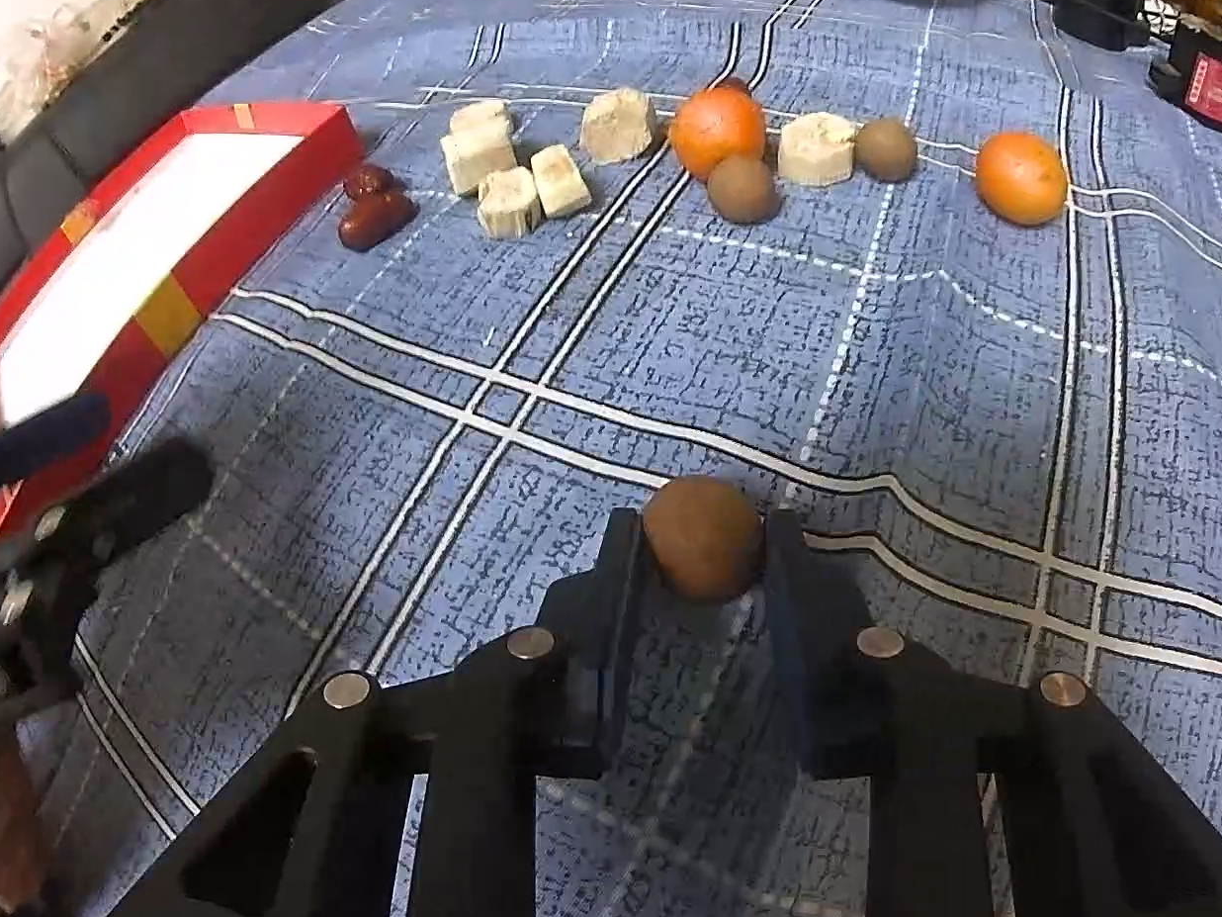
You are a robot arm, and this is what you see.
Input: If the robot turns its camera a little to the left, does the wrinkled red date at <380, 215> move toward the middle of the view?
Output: yes
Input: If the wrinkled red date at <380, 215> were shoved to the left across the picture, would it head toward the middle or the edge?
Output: the edge
